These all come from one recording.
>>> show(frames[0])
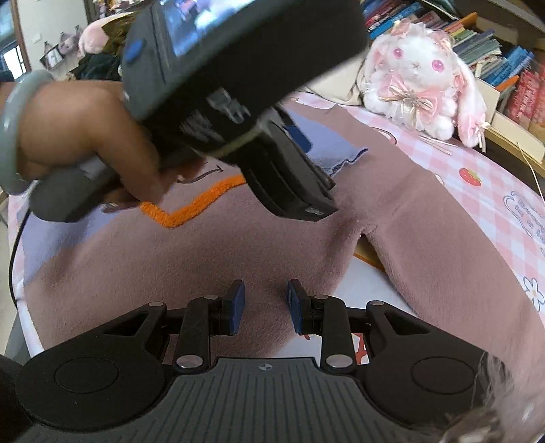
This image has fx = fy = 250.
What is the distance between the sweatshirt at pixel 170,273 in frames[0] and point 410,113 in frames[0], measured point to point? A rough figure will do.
~37cm
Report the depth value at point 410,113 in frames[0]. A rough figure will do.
~31cm
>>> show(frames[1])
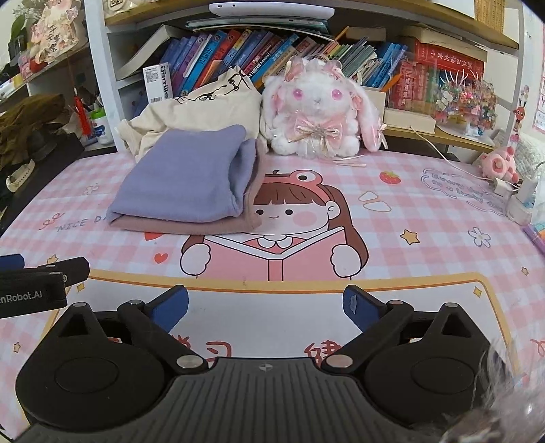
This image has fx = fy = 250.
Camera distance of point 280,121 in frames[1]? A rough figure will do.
~41cm
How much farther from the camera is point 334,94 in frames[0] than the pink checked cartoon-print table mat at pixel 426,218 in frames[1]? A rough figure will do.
8cm
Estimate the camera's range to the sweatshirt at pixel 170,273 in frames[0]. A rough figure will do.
~16cm
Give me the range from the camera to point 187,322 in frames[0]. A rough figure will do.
~8cm
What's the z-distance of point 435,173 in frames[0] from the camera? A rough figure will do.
~26cm
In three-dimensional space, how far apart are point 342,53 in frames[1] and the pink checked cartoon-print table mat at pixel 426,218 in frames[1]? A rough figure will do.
~38cm
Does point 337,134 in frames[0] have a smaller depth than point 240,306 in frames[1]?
no
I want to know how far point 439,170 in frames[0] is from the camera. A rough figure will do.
~26cm
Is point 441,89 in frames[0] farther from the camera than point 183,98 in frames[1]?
no
